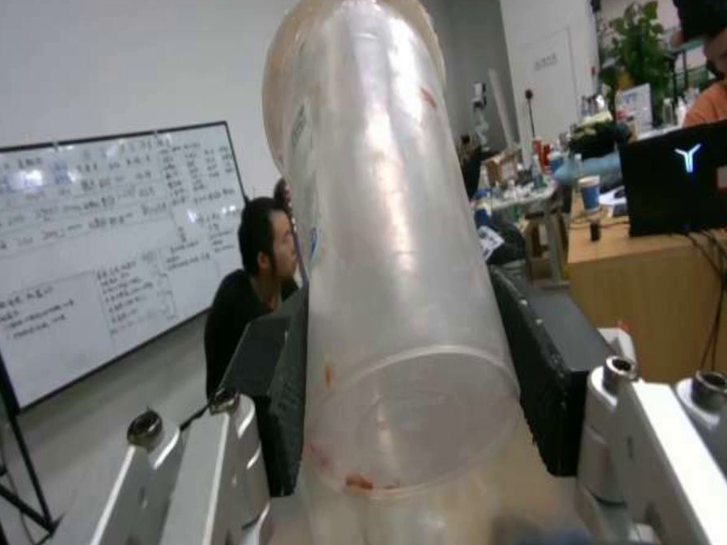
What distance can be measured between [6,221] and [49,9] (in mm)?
966

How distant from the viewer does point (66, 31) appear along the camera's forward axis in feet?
7.362

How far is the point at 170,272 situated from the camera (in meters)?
2.471

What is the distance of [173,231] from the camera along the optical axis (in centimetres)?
252.2

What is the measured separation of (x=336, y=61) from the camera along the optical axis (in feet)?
0.422

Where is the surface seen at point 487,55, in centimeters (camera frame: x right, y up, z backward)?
(184.9, 242.8, -583.9)

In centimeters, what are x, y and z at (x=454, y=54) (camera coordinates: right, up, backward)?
(140.6, 252.9, -607.5)

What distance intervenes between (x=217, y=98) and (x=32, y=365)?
5.797 ft

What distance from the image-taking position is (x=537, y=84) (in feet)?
18.268

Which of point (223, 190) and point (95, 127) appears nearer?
point (95, 127)

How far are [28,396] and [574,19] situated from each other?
6.288 metres

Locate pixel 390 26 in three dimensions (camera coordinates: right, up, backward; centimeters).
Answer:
(0.9, 6.4, -13.6)

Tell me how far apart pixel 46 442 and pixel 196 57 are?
6.693 feet

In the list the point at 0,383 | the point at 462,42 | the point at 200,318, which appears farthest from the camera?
the point at 462,42

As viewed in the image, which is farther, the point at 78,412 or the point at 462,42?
the point at 462,42

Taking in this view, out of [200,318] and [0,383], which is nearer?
[0,383]

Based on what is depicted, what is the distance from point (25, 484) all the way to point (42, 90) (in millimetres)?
1518

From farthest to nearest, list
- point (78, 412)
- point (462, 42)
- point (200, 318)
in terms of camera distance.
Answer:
point (462, 42) > point (200, 318) > point (78, 412)

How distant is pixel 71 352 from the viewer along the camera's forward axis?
2.025 metres

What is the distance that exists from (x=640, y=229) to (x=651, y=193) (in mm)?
94

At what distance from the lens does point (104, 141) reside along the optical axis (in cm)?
225.2

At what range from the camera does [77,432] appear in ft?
7.050

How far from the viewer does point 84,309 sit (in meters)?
2.087
